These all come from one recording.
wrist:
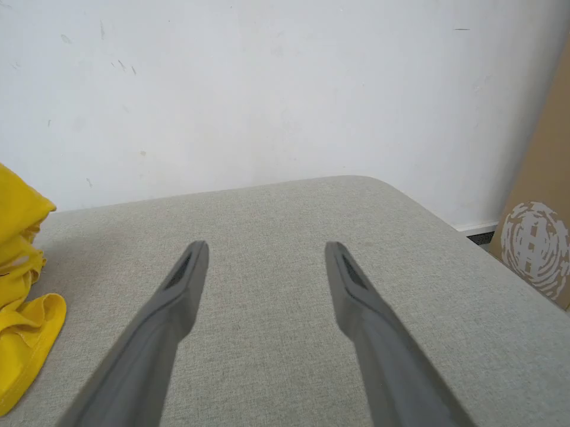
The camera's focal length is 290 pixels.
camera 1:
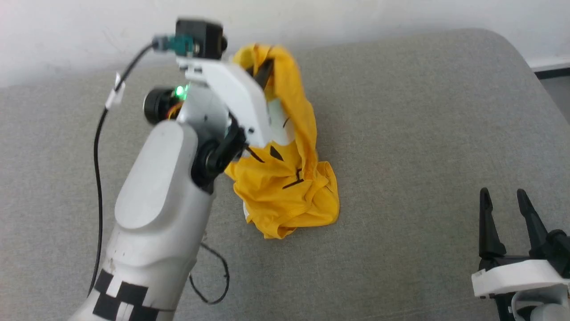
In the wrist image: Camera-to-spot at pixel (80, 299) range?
0.258 meters
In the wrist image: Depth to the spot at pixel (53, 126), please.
0.503 meters
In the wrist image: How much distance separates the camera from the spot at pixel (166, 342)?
0.071 meters
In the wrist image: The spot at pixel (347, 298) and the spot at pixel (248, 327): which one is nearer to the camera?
the spot at pixel (347, 298)
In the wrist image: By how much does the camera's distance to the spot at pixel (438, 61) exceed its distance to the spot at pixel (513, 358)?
0.366 meters
